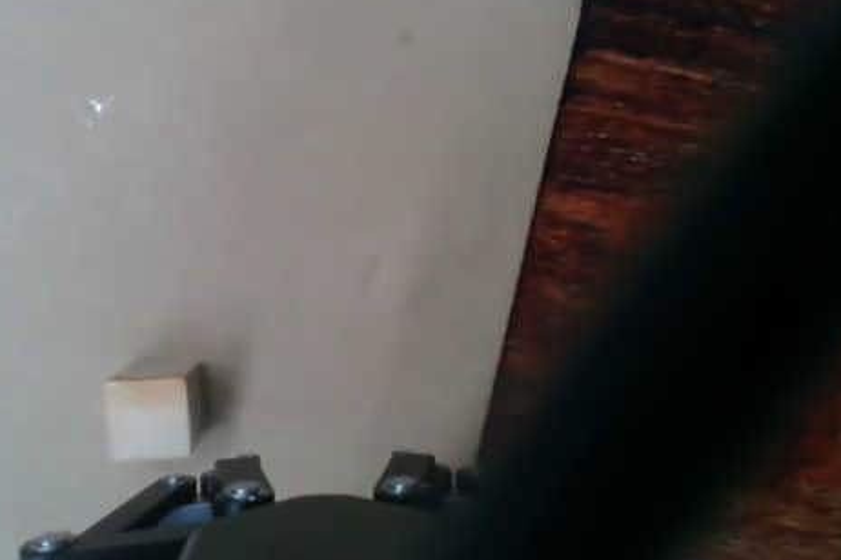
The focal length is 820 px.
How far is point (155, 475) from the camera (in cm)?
34.6
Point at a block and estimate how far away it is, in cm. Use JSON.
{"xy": [157, 390], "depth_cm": 31.4}
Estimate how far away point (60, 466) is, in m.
0.347
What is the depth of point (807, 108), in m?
0.338
